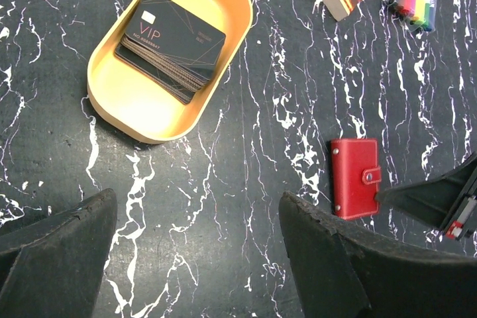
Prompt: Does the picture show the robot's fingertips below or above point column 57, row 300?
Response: Above.

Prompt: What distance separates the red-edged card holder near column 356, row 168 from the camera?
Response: Approximately 37.0 centimetres.

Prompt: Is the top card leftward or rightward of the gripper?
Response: Left!

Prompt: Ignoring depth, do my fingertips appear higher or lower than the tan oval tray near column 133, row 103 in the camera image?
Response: Lower.

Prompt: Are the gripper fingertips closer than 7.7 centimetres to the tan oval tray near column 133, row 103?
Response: no

